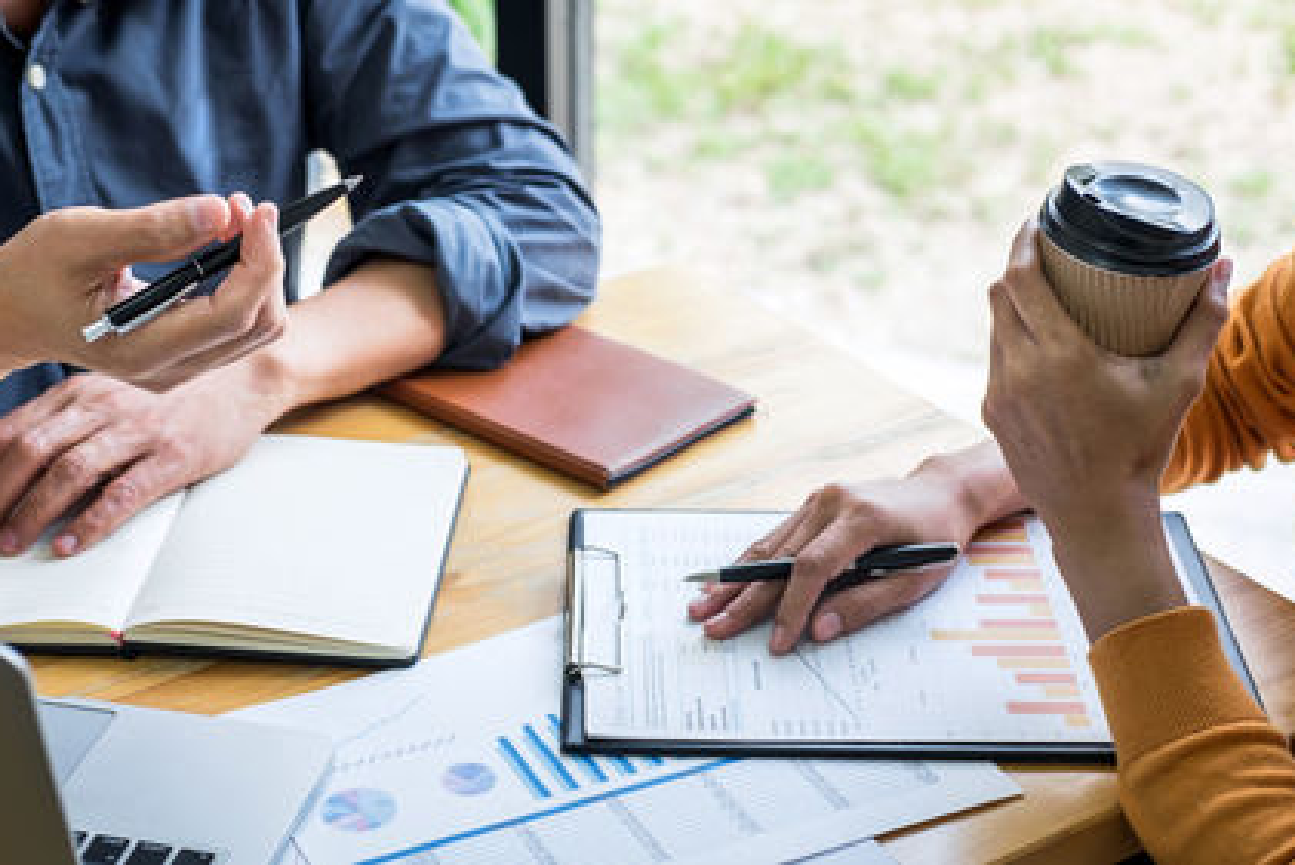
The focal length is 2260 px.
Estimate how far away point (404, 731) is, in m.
0.915
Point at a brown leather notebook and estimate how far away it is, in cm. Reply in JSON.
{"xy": [579, 404], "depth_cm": 112.0}
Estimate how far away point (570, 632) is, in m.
0.957
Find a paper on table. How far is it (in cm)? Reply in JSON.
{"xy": [856, 678], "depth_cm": 93.1}
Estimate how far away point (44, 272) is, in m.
0.953
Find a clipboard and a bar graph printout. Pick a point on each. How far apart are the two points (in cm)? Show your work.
Clipboard: at (610, 657), depth ≈ 94.6 cm
Bar graph printout: at (570, 804), depth ≈ 87.6 cm
Difference across the image ≈ 5.3 cm
Depth difference = 94.6 - 87.6 = 7.0 cm
Total distance = √(difference across the image² + depth difference²) = √(5.3² + 7.0²) = 8.8 cm
